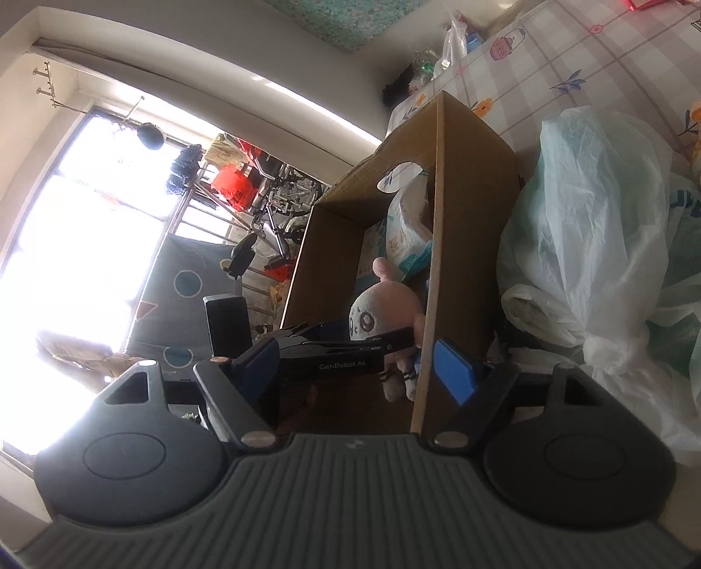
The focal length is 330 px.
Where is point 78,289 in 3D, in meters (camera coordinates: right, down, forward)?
(-2.215, 0.179, 1.922)

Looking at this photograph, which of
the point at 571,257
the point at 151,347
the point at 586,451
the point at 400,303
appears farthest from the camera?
the point at 151,347

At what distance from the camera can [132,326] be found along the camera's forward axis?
2014 mm

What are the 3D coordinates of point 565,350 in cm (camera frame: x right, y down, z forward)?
(11.0, 4.4, 14.3)

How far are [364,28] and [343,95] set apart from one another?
0.447m

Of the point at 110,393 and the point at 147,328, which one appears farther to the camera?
the point at 147,328

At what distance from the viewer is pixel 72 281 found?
75.05 inches

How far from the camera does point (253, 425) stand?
0.201ft

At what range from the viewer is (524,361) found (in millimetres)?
163

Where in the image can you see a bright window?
(88,218)

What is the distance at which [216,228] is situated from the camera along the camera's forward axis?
2.584m

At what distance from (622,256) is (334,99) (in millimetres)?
1682

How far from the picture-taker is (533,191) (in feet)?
0.660

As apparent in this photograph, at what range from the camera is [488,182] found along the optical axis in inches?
10.35

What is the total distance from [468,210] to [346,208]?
11.20 inches

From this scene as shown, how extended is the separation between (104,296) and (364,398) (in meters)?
2.622

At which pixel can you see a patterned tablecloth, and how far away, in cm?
(569, 47), 27.8 cm

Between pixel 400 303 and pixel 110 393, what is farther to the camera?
pixel 400 303

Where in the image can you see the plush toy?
(381, 306)

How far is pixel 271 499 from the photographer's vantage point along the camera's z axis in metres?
0.041
